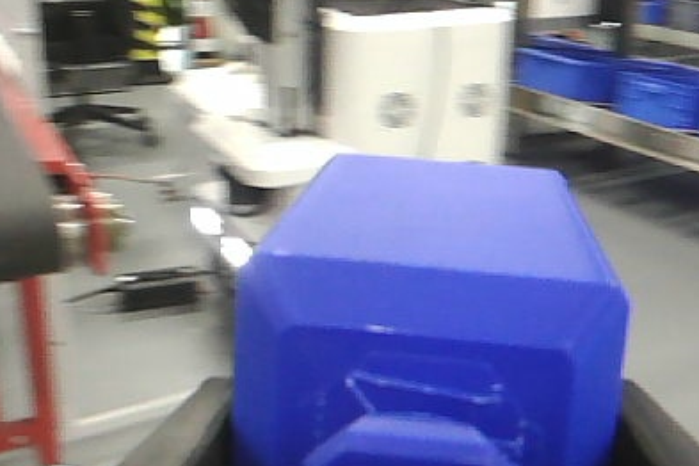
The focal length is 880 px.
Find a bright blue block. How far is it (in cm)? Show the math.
Pixel: (433, 322)
Edges: (233, 383), (620, 413)
Span in pixels = sqrt((620 - 233)**2 + (413 - 383)**2) = 388 px
Physical span ~ 4.7 cm
Distance from the camera = focal length * physical span / span in pixels = 880 * 4.7 / 388 = 10.7 cm
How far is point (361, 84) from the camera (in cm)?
204.8
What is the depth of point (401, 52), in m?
2.067
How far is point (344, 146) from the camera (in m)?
2.110
